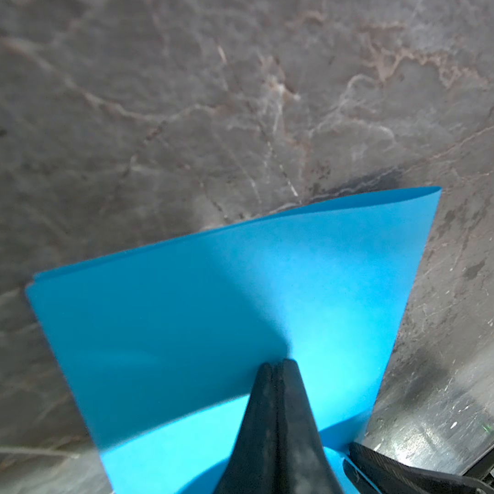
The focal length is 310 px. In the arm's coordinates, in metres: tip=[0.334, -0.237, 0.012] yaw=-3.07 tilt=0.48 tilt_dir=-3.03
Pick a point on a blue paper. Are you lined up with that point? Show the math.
Blue paper: at (164, 320)
Going straight down, the gripper lands at: (269, 374)
Error right in the image ≈ -0.027 m
Error up in the image ≈ 0.036 m
Image right, in the arm's axes = (cos(yaw), sin(yaw)) = (cos(-3.07), sin(-3.07)) = (-0.997, -0.072)
Image up, in the arm's axes = (-sin(yaw), cos(yaw)) = (0.072, -0.997)
Move = error right × image right + error up × image up = -0.027 × (-0.997, -0.072) + 0.036 × (0.072, -0.997) = (0.030, -0.034) m
Goal = tip + move = (0.334, -0.237) + (0.030, -0.034) = (0.364, -0.271) m
Length of the move = √(0.030² + (-0.034)²) = 0.045 m
Lined up (within 0.02 m)? 0.045 ≥ 0.02, so no
